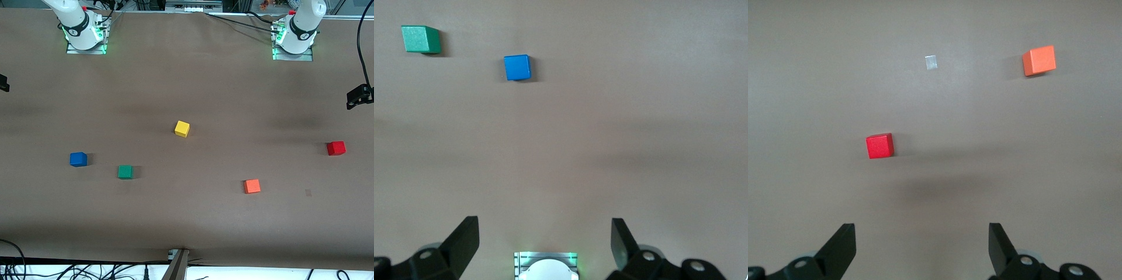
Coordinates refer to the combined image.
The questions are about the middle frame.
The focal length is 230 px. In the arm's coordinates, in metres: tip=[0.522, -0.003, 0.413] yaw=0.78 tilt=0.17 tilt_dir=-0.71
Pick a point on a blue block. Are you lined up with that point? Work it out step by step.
Blue block: pixel (517, 68)
Spot straight below the gripper: (553, 117)
Offset right in the image ≈ -0.072 m
Offset up in the image ≈ 0.116 m
Image right, in the arm's axes = (cos(yaw), sin(yaw)) = (cos(0.78), sin(0.78)) = (0.711, 0.703)
Image up, in the arm's axes = (-sin(yaw), cos(yaw)) = (-0.703, 0.711)
Move = offset right * image right + offset up * image up = -0.072 * (0.711, 0.703) + 0.116 * (-0.703, 0.711) = (-0.133, 0.032) m
Target = tip + move = (0.522, -0.003) + (-0.133, 0.032) = (0.389, 0.029) m
Distance to move = sqrt((-0.133)^2 + 0.032^2) = 0.137 m
Lined up (within 0.02 m)? 0.137 >= 0.02, so no
